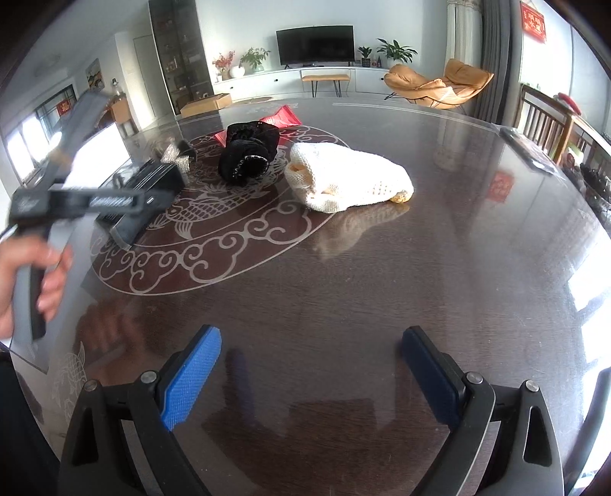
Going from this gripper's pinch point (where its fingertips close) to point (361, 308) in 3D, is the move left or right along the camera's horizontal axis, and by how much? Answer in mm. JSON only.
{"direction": "right", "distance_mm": 28}

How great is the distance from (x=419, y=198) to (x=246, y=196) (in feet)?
0.52

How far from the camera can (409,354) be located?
0.10 meters

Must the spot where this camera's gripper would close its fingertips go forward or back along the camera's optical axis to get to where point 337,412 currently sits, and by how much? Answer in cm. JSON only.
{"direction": "back", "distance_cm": 3.3}

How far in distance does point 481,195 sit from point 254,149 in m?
0.23

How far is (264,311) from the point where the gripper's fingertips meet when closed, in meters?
0.03

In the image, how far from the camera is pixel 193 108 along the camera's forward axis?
226.6cm

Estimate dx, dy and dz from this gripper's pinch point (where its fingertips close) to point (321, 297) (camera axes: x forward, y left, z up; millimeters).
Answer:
(8, -6, 16)

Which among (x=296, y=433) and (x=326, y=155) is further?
(x=326, y=155)

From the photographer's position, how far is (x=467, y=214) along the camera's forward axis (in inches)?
6.78

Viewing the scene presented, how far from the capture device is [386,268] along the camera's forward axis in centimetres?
14.6

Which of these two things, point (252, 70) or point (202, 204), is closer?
point (202, 204)

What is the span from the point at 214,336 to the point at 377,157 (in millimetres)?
173

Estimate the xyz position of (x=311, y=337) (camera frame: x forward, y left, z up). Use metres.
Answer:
(0.122, -0.001, -0.041)

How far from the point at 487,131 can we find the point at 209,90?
3426mm

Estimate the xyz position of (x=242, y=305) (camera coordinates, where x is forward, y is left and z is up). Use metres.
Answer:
(0.138, 0.041, -0.026)

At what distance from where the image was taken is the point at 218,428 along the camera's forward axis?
0.304 feet

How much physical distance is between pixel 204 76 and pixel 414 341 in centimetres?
366.9

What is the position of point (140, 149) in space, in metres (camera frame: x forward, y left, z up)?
(0.412, 0.411, 0.274)

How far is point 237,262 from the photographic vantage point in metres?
0.16

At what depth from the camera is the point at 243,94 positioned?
93.62 inches

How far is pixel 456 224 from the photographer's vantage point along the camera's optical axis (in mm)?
165

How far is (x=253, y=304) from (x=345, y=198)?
0.10 metres

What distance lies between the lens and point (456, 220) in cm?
16.8

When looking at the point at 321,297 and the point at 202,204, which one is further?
the point at 202,204

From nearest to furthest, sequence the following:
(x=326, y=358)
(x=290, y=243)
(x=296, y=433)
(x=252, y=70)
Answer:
(x=296, y=433) < (x=326, y=358) < (x=290, y=243) < (x=252, y=70)

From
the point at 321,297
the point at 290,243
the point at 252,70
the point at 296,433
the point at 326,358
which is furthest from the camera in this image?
the point at 252,70
